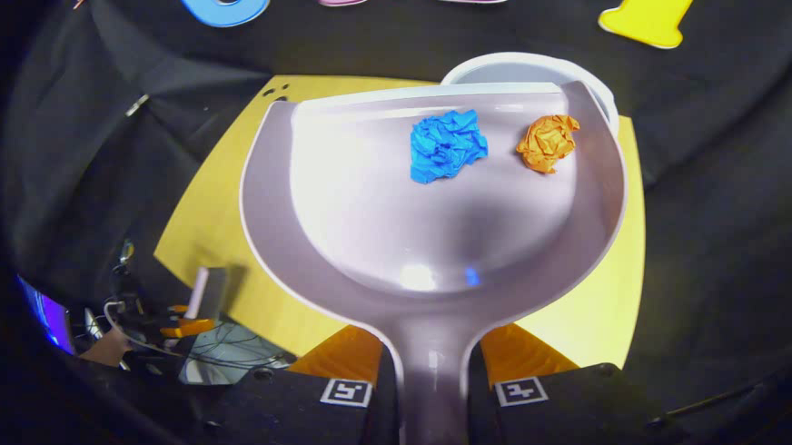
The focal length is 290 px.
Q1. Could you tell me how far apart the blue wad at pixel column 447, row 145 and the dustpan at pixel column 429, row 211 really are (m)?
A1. 0.044

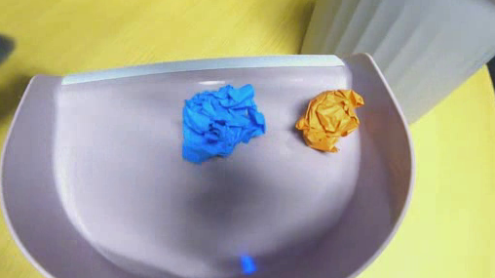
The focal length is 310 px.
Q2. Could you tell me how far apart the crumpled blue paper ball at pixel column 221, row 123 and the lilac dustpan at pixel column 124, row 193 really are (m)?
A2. 0.068

